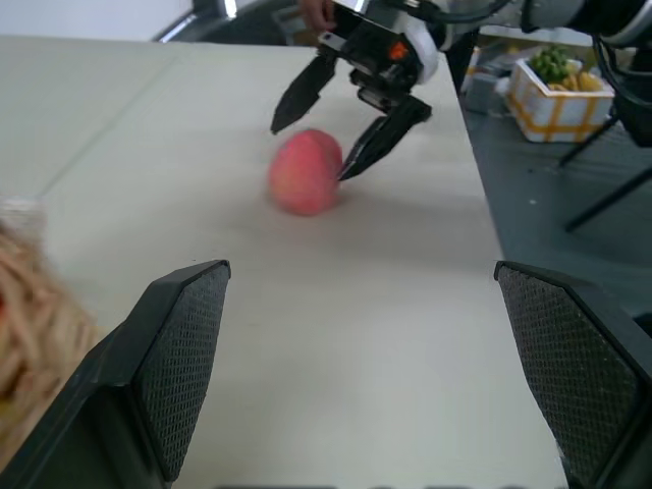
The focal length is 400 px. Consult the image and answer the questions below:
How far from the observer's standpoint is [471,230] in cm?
31.4

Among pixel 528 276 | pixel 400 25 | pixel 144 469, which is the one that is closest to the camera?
pixel 144 469

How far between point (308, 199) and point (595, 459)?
0.27m

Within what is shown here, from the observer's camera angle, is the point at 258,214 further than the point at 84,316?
Yes

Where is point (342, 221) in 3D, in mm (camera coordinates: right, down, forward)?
(13, -19, 319)

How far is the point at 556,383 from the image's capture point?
77 millimetres

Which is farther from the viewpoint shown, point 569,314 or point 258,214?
point 258,214

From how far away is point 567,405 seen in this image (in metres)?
0.07

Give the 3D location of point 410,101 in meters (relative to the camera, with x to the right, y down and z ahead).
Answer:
(0.061, -0.105, 0.290)

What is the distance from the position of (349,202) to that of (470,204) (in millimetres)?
102

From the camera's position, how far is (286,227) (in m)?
0.31

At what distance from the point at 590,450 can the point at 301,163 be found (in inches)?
10.42

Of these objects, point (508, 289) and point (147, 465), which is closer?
point (147, 465)

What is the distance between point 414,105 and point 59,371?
262mm

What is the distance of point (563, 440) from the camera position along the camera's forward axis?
7.4 cm

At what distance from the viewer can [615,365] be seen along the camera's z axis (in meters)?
0.06

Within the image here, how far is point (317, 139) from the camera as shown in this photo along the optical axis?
1.017 feet

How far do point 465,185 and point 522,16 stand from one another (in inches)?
5.28

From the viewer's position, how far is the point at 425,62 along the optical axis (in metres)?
0.29

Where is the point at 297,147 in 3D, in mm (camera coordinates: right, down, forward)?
(-21, -75, 305)

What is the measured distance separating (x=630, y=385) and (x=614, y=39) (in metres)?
0.36

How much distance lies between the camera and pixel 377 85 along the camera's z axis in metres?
0.30

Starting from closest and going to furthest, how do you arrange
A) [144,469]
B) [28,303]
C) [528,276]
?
[144,469] → [528,276] → [28,303]
